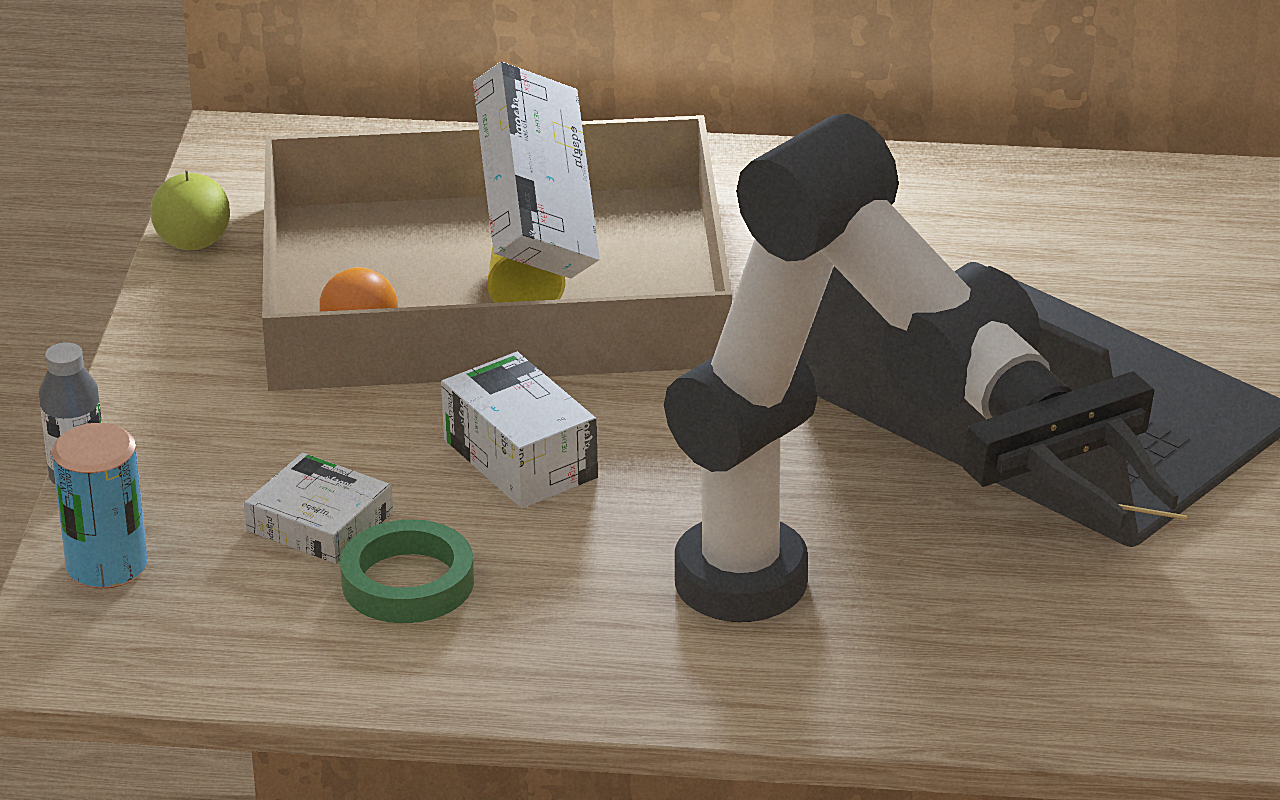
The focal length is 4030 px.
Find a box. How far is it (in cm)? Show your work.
Position in the image: (520, 429)
Opposite edges: (458, 374), (581, 483)
Size in the image = √((581 - 458)² + (483 - 374)²) = 164 px
Real size ≈ 14.0 cm
Distance = focal length · real size / size in the image = 4030 · 14.0 / 164 = 344.0 cm
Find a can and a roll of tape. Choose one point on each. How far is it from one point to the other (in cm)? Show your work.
Can: at (100, 505), depth ≈ 318.1 cm
Roll of tape: at (407, 598), depth ≈ 317.6 cm
Gap across the image ≈ 25.3 cm
Depth gap = 318.1 - 317.6 = 0.5 cm
Total distance = √(gap across the image² + depth gap²) = √(25.3² + 0.5²) = 25.3 cm
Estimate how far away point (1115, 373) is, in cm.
343.9
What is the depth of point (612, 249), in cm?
363.1
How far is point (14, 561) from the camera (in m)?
3.265
